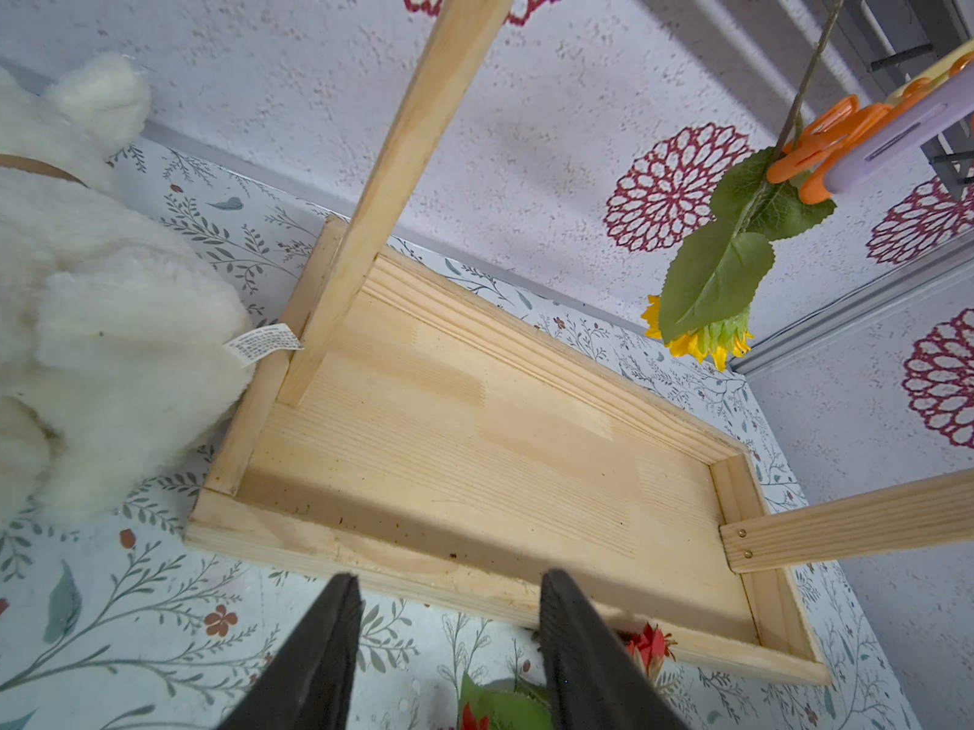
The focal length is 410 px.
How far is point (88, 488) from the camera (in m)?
0.192
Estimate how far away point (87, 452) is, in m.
0.187
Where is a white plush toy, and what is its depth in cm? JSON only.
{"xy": [30, 316], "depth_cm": 13.9}
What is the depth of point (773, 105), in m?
0.422
